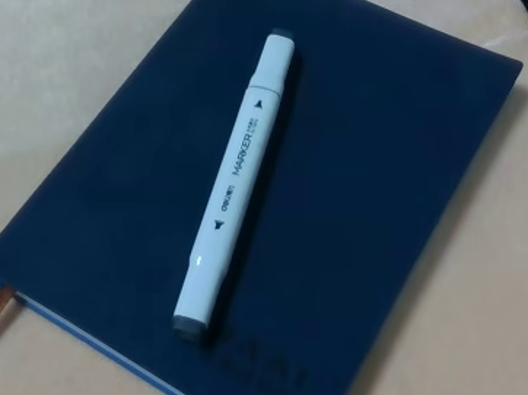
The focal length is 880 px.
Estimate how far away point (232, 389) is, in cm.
33.2
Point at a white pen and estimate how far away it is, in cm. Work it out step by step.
Pixel: (213, 248)
Edges: (215, 181), (251, 193)
Size in pixels = sqrt((251 - 215)^2 + (193 - 181)^2) = 38 px
Physical size: about 1.6 cm
Depth = focal length * physical size / size in pixels = 880 * 1.6 / 38 = 37.1 cm
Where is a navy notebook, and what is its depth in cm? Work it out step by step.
Pixel: (391, 102)
Edges: (107, 105), (410, 270)
Size in pixels = sqrt((410 - 107)^2 + (270 - 105)^2) = 345 px
Physical size: about 14.9 cm
Depth = focal length * physical size / size in pixels = 880 * 14.9 / 345 = 38.0 cm
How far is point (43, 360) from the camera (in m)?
0.347
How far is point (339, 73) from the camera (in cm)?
40.5
